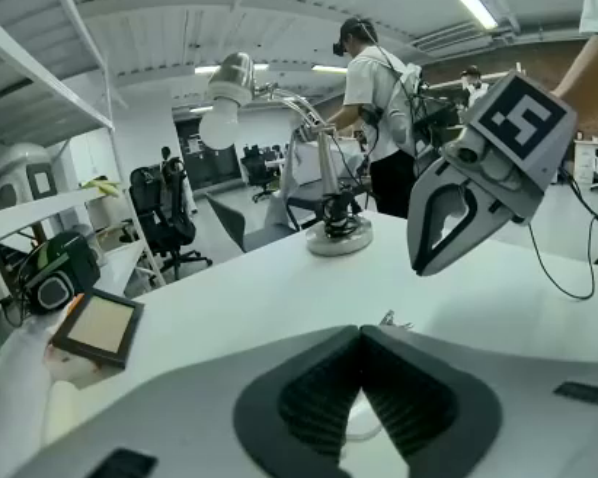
Give me the range from the camera to point 368,298. I need it in feet. Don't use digits.
Answer: one foot
Estimate how far point 368,298 lies from point 320,99 in the physical scene. I need it in feet. Don't use digits.
Answer: nineteen feet
What distance separates point 320,99 from the camera, in feet? Don't use digits.
Answer: sixteen feet
Please tell me the depth of point 358,284 as seen from the camera. I need it in feet. Don't use digits.
Answer: one foot
I need the actual distance from point 507,66 to point 204,151, not the on-screen one. I need it in feet. Don't use digits.
Answer: twenty-four feet
which one is more distant point 204,151 or point 325,353
Answer: point 204,151
Give me the depth of point 182,73. I need it in feet. Don't use digits.
Answer: ten feet
